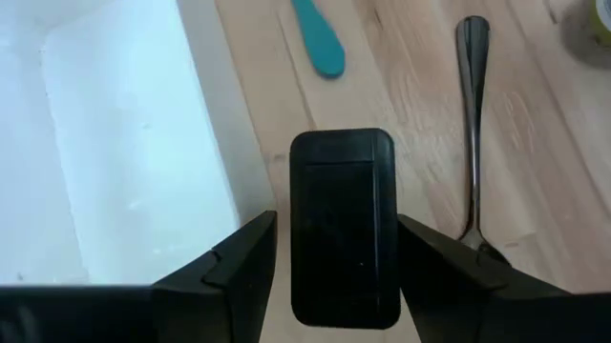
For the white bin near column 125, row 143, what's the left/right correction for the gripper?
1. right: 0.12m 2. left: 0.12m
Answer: 2.
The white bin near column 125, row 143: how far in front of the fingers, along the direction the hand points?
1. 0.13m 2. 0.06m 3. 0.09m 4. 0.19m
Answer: 3.
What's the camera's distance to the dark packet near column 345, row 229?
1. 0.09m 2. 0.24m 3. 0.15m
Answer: 1.
